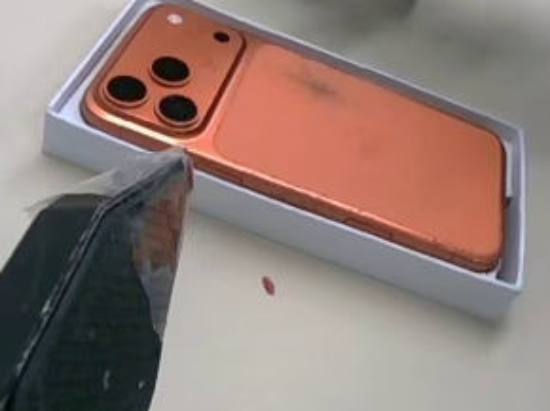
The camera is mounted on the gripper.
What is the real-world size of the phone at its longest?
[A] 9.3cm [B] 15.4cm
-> B
